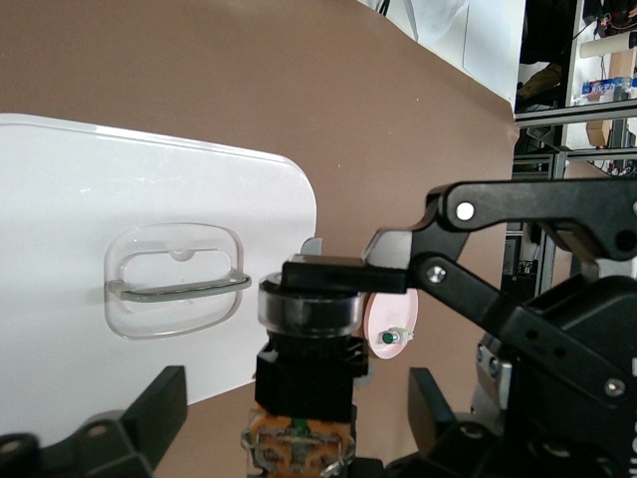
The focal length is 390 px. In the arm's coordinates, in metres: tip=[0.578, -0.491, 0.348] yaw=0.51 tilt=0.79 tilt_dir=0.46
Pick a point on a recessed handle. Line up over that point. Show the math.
Recessed handle: pixel (235, 281)
Spot straight below the gripper: (297, 389)
Offset right in the picture ≈ 0.088 m (measured parallel to the ground, though from here the point appears left of the landing spot)
Offset up in the picture ≈ 0.006 m
Picture right, in the arm's axes = (cos(yaw), sin(yaw)) = (cos(0.51), sin(0.51)) = (0.873, 0.488)
Picture up, in the arm's axes = (-sin(yaw), cos(yaw)) = (-0.488, 0.873)
Move = offset right · picture right + offset up · picture up = 0.088 · (0.873, 0.488) + 0.006 · (-0.488, 0.873) = (0.074, 0.048) m
Goal = tip + move = (0.578, -0.491) + (0.074, 0.048) = (0.652, -0.443) m
Length of the move = √(0.074² + 0.048²) = 0.088 m
Lined up before moving (within 0.02 m)? 0.088 ≥ 0.02, so no
